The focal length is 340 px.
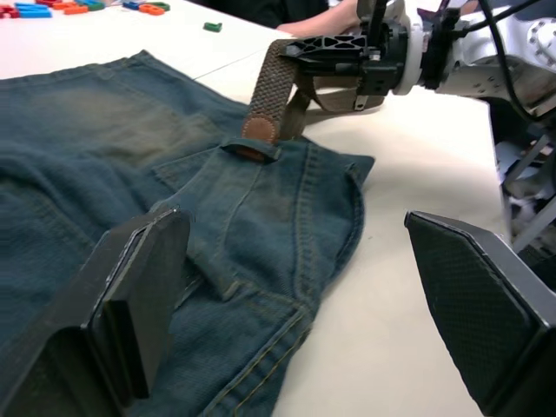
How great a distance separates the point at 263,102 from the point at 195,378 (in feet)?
0.765

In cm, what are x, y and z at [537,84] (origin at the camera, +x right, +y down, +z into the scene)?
(21.7, -10.2, 27.7)

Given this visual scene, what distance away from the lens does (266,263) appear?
0.679 ft

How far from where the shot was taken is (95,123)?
1.026ft

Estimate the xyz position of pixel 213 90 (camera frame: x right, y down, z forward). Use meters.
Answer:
(-0.077, -0.148, 0.428)

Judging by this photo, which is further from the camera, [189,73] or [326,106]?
[189,73]

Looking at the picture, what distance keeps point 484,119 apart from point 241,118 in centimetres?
43.4

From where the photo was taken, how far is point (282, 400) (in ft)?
0.542

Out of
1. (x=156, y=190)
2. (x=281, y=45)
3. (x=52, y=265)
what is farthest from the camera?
(x=281, y=45)

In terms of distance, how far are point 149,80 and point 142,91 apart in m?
0.036

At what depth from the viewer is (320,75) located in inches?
12.35

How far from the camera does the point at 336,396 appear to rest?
172 mm

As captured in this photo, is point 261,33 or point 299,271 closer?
point 299,271

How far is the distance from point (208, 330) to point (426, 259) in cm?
11.9

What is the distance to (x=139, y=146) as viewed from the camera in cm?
29.4

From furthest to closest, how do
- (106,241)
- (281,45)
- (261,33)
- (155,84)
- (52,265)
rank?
(261,33) > (155,84) > (281,45) > (52,265) > (106,241)

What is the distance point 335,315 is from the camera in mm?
211

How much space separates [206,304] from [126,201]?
0.331 ft

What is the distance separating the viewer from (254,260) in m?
0.207

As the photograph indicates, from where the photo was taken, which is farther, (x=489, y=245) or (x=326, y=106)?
(x=326, y=106)

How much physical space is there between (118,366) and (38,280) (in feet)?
0.490

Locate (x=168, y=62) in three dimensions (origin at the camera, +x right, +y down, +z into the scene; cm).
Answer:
(-14.9, -20.7, 48.0)

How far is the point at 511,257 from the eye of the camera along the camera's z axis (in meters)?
0.069
